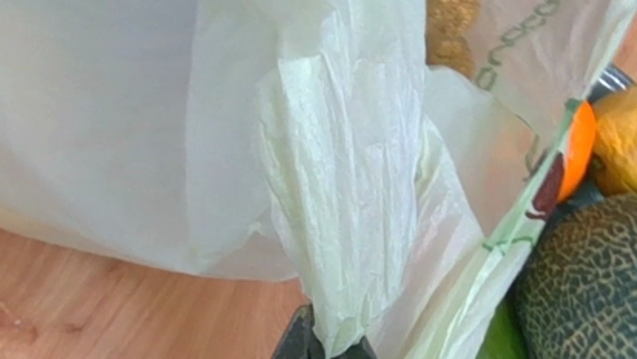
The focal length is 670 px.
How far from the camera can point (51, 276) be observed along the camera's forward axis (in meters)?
0.331

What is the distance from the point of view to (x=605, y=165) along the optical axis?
1.097 ft

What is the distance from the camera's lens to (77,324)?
33.1 cm

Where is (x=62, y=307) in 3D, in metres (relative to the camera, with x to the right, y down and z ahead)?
(-0.128, 0.064, 0.330)

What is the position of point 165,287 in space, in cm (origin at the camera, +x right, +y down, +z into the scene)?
(-7.8, 5.6, 34.0)

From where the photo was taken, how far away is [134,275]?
13.33 inches

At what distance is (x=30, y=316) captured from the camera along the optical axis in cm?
32.7

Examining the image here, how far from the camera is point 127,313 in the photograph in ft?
1.102

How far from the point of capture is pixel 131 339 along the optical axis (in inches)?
13.20

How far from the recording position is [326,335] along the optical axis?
118 millimetres

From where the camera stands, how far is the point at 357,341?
0.389ft
